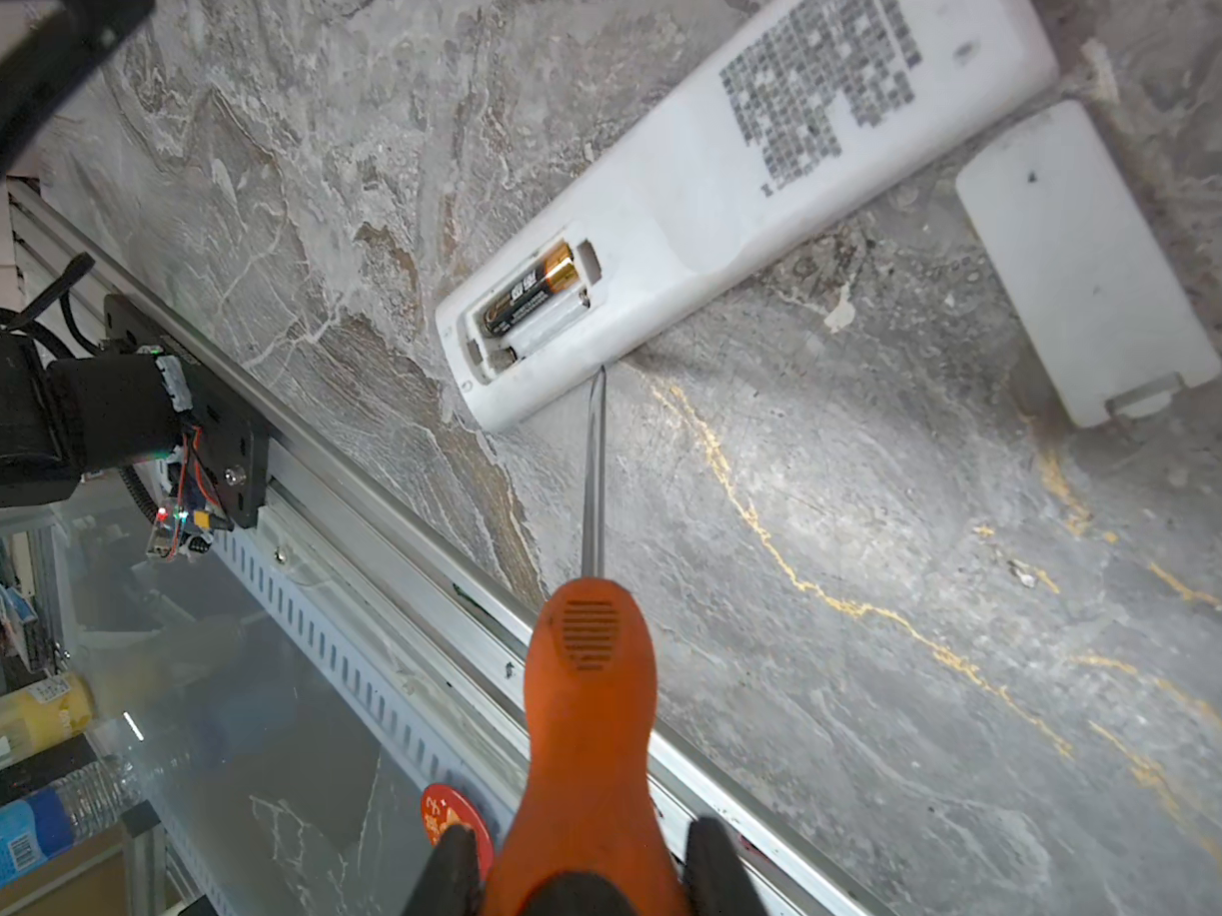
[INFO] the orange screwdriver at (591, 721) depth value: 10 cm
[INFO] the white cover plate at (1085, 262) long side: 6 cm
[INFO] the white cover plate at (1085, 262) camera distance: 13 cm
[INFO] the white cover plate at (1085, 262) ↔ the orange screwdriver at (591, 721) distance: 13 cm
